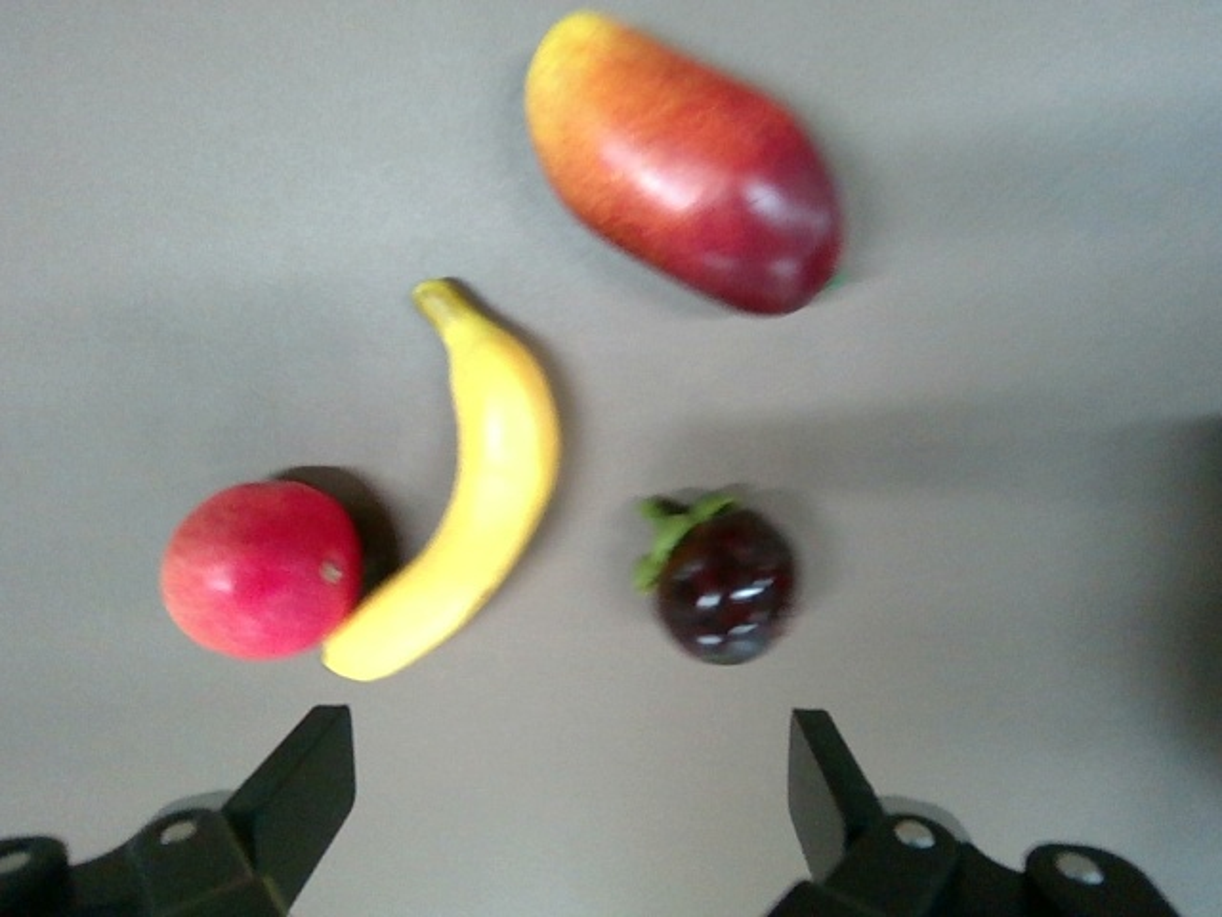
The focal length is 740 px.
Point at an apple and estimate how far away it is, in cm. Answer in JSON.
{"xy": [260, 568], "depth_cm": 29.0}
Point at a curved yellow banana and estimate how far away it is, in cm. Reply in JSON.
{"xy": [405, 619], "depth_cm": 31.8}
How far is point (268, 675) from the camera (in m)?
0.389
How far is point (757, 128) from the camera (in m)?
0.222
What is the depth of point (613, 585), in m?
0.338
